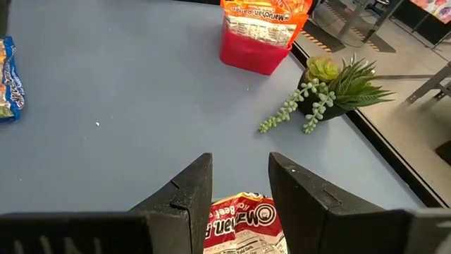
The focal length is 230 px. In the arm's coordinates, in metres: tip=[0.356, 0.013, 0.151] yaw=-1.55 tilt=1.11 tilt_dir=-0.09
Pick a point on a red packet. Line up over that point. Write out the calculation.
Red packet: at (242, 226)
Spot straight below the gripper: (220, 209)
Gap right in the picture ≈ 0.021 m
Gap up in the picture ≈ -0.002 m
Picture right, in the arm's axes = (cos(yaw), sin(yaw)) = (cos(-1.55), sin(-1.55)) = (0.021, -1.000)
Picture up, in the arm's axes = (-sin(yaw), cos(yaw)) = (1.000, 0.021)
Move = gap right × picture right + gap up × picture up = 0.021 × (0.021, -1.000) + (-0.002) × (1.000, 0.021) = (-0.002, -0.021) m
Target = tip + move = (0.356, 0.013) + (-0.002, -0.021) = (0.354, -0.008) m
Distance to move = √((-0.002)² + (-0.021)²) = 0.021 m
Lined up already (within 0.02 m)? 0.021 ≥ 0.02, so no
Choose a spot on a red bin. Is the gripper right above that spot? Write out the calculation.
Red bin: at (255, 51)
Spot straight below the gripper: (220, 209)
Gap right in the picture ≈ 0.074 m
Gap up in the picture ≈ 0.319 m
Picture right, in the arm's axes = (cos(yaw), sin(yaw)) = (cos(-1.55), sin(-1.55)) = (0.021, -1.000)
Picture up, in the arm's axes = (-sin(yaw), cos(yaw)) = (1.000, 0.021)
Move = gap right × picture right + gap up × picture up = 0.074 × (0.021, -1.000) + 0.319 × (1.000, 0.021) = (0.321, -0.067) m
Target = tip + move = (0.356, 0.013) + (0.321, -0.067) = (0.677, -0.054) m
Distance to move = √(0.321² + (-0.067)²) = 0.328 m
Lined up (within 0.02 m)? 0.328 ≥ 0.02, so no
